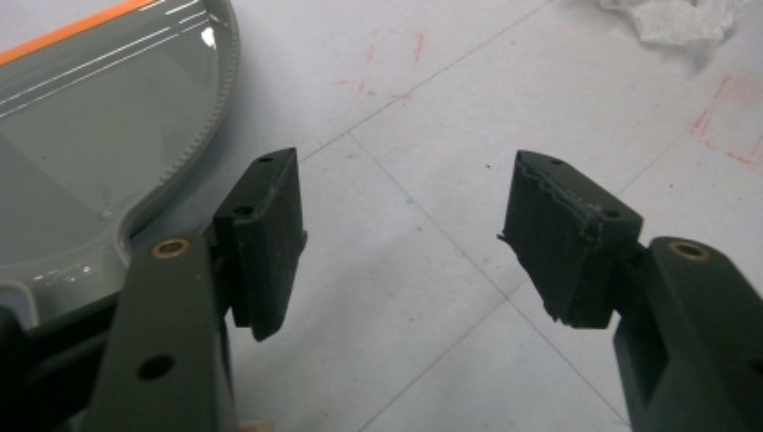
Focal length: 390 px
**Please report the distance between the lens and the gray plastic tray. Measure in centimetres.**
17.3

